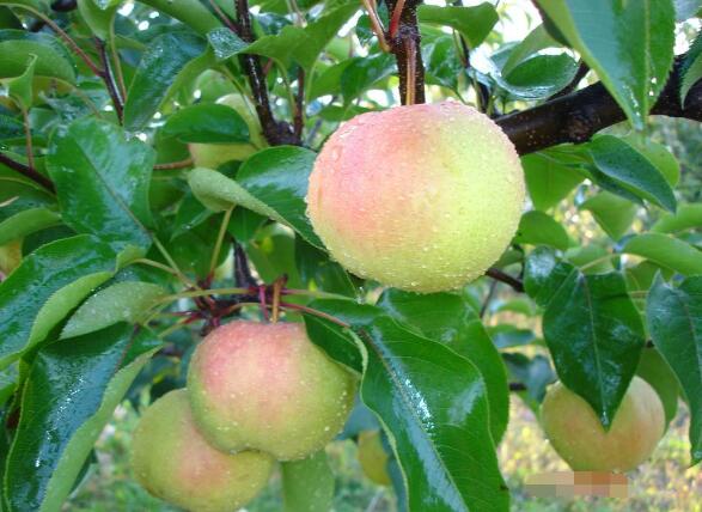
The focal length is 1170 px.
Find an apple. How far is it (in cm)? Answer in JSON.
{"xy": [417, 195], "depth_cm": 39.9}
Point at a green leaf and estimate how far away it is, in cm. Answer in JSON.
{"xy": [594, 339], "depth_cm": 56.2}
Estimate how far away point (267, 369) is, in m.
0.485
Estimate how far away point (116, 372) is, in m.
0.475
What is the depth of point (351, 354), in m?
0.473
